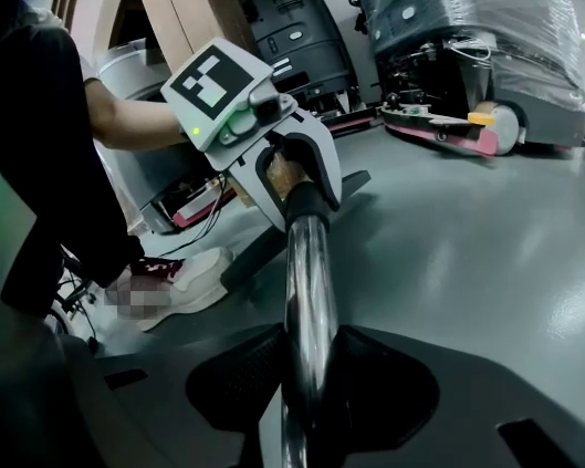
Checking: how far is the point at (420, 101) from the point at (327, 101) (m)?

Roughly 0.571 m in a straight line.

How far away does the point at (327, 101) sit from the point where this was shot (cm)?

79.0 cm or so.

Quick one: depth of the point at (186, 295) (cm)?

The point at (186, 295) sits about 21.8 cm away.

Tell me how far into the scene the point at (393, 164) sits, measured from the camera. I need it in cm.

Roughly 35.4 cm.

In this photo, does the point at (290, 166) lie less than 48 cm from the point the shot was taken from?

Yep.

